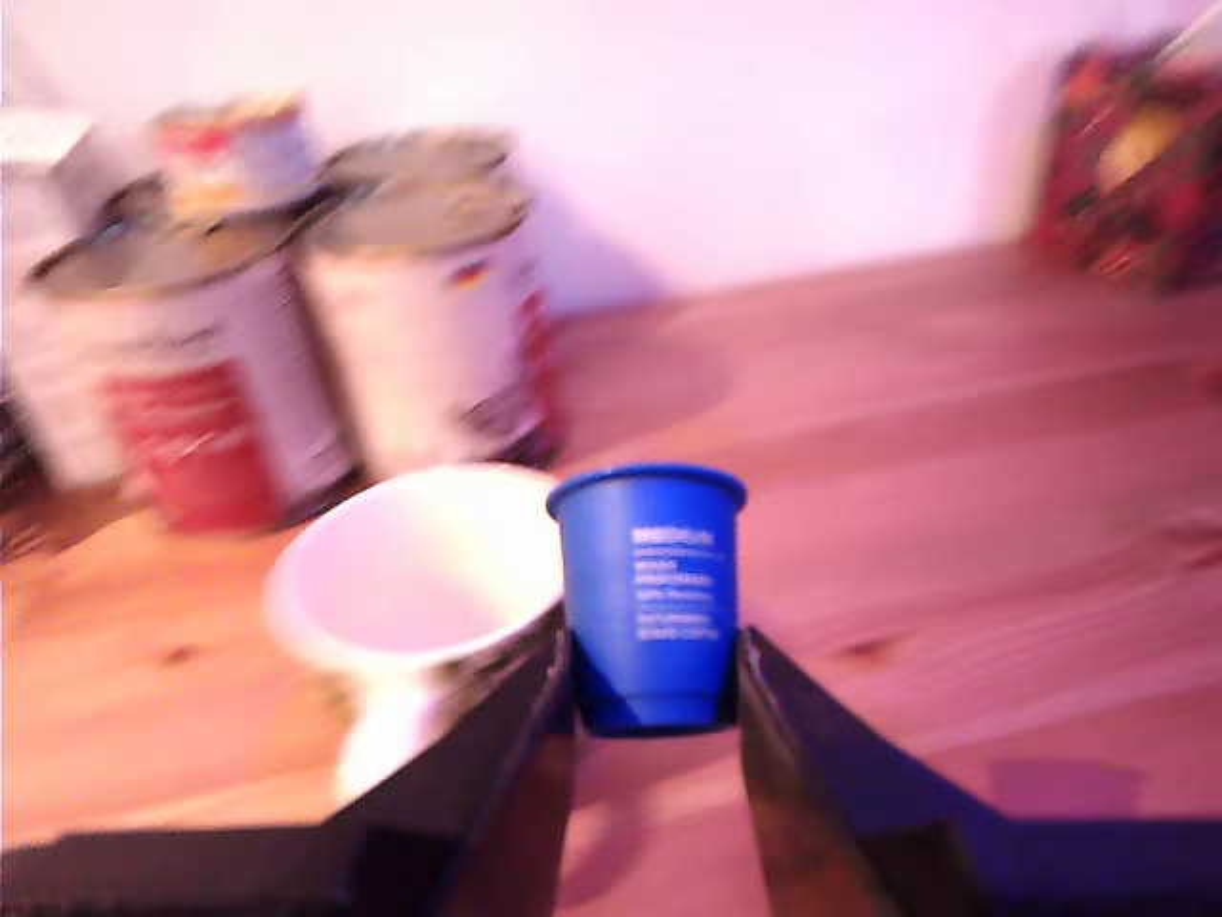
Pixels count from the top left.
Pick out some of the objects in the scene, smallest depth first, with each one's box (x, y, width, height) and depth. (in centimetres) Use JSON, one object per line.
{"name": "white mug", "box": [263, 464, 300, 340], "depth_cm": 26.5}
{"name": "small can", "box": [302, 183, 254, 295], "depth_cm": 32.7}
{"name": "small can", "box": [32, 218, 321, 313], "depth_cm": 32.8}
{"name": "small can", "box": [153, 94, 166, 126], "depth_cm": 32.9}
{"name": "white box", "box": [0, 107, 122, 380], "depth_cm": 33.5}
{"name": "metal can with label", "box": [323, 126, 244, 317], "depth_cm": 38.8}
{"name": "small can", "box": [321, 128, 195, 61], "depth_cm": 39.1}
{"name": "red patterned bag", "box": [1029, 42, 193, 246], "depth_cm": 50.0}

